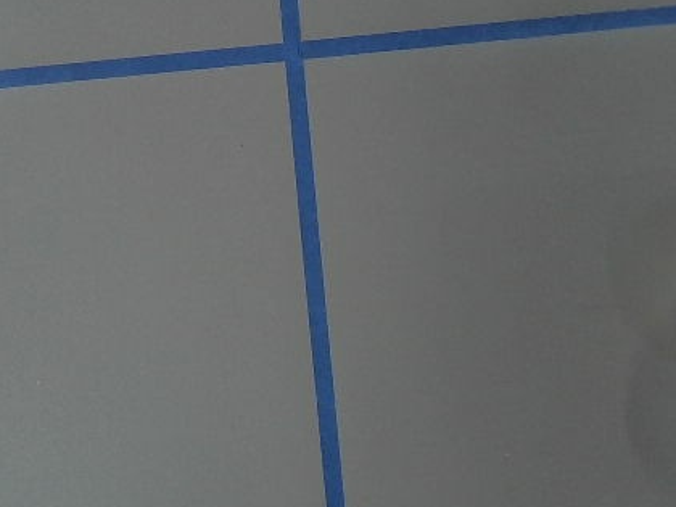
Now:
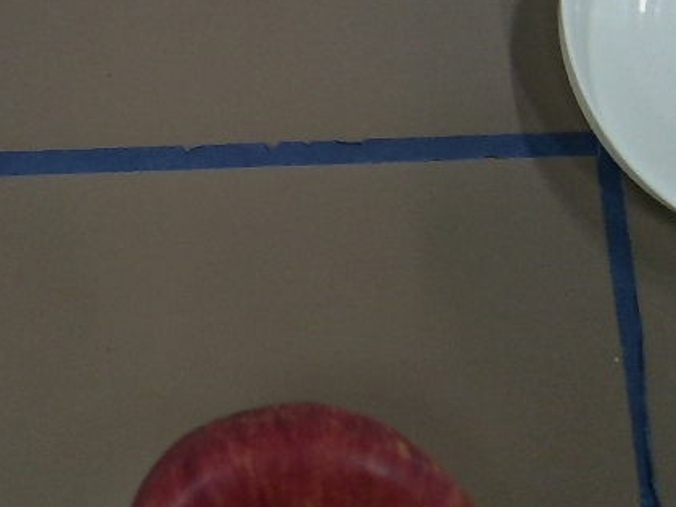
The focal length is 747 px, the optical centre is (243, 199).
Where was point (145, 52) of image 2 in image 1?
out of view
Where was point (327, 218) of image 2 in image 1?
out of view
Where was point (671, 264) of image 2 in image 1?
out of view
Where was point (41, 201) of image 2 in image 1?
[628, 48]
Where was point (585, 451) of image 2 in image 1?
out of view
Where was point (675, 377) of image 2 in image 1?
out of view
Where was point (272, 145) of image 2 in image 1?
out of view
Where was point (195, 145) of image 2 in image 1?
out of view
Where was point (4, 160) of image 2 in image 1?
[599, 19]
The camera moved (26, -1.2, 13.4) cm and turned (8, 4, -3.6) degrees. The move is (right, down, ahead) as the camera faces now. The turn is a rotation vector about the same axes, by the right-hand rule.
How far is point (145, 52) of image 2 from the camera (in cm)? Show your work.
In image 1: out of view, so can't triangulate
Depth by eye ≈ 29.7 cm
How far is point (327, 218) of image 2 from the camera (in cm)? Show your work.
In image 1: out of view, so can't triangulate
Depth by eye ≈ 29.1 cm
